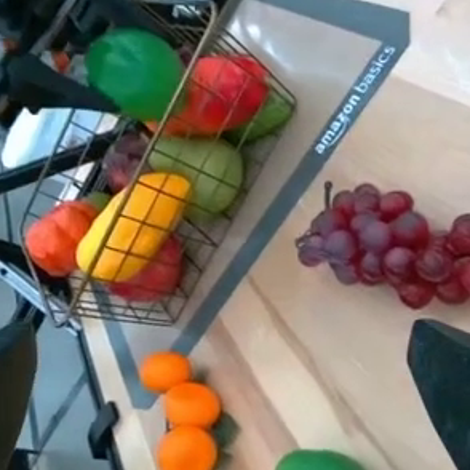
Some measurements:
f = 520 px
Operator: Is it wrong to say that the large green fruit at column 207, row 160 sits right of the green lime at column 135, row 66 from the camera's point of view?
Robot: No
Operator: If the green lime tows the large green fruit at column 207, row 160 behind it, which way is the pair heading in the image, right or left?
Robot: Left
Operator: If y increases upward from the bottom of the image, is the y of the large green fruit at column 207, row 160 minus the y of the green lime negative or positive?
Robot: Negative
